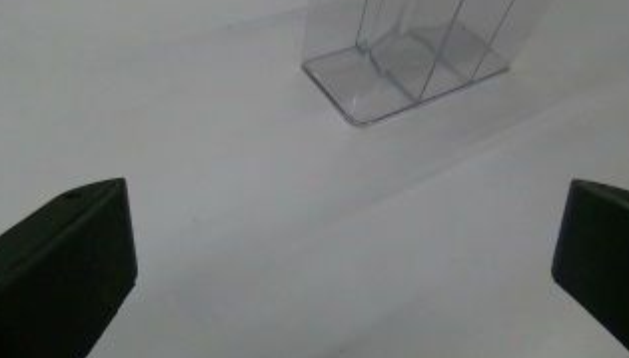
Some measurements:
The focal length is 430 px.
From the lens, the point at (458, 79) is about 9.8 inches away.
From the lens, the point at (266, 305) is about 6.5 inches away.
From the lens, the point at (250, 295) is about 6.6 inches away.
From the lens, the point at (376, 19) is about 7.5 inches away.
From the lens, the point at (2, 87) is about 8.5 inches away.
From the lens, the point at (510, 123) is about 9.8 inches away.
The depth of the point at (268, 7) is 11.3 inches.
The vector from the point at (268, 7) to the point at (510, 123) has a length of 6.6 inches.
